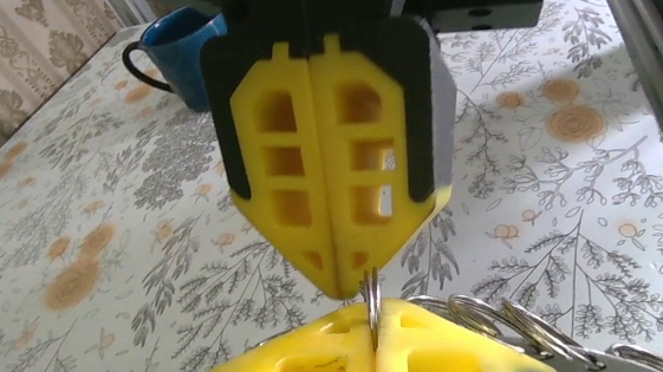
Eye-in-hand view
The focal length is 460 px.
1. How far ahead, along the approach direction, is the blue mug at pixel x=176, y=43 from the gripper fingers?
35.7 centimetres.
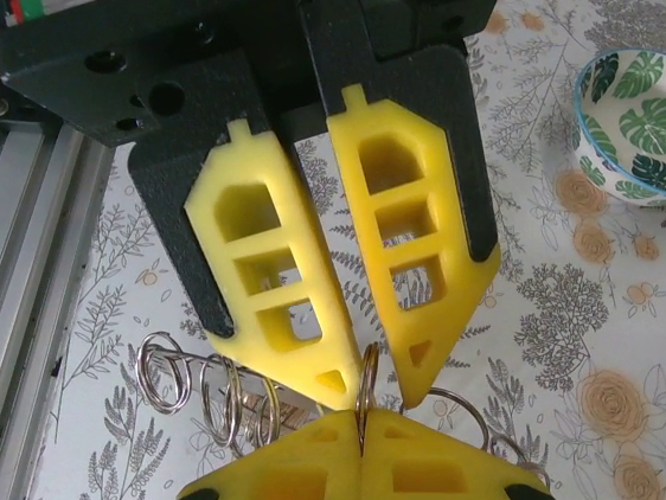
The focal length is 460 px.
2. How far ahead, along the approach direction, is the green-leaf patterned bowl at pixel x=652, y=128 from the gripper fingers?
27.9 centimetres.
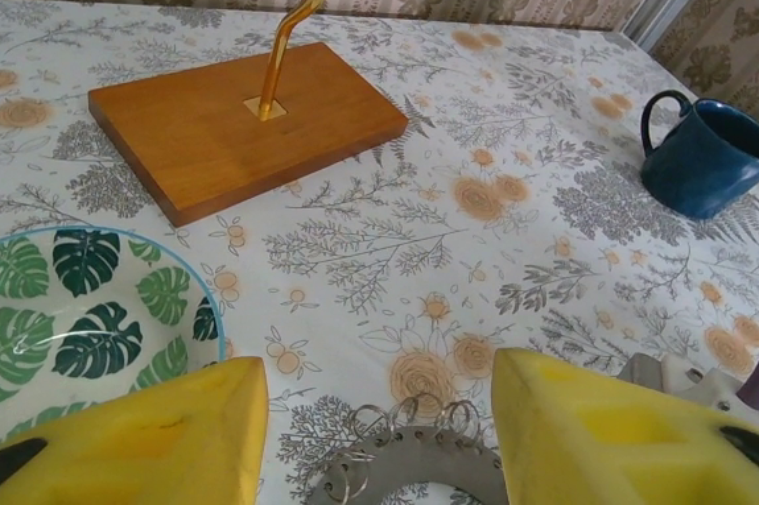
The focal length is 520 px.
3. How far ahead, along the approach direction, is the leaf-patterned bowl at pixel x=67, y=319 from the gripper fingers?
12.2 centimetres.
